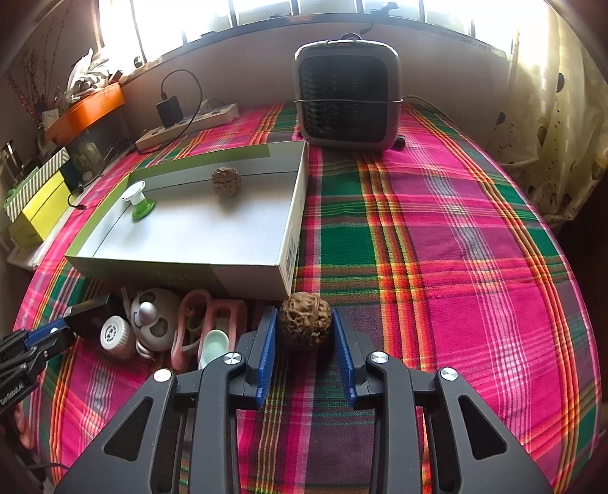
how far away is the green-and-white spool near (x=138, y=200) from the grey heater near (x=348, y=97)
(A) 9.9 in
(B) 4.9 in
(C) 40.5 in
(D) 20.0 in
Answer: A
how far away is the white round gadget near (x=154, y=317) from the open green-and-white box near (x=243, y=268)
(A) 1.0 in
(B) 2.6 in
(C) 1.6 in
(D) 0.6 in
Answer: B
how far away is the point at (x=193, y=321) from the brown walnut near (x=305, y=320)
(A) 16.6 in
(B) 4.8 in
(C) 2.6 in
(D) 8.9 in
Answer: C
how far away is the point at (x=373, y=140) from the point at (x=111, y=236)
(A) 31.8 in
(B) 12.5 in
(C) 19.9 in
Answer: B
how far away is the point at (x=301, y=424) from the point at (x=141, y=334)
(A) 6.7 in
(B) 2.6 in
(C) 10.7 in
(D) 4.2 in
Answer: D
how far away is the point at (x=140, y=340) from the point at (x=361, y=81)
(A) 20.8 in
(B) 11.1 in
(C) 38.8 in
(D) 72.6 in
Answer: B
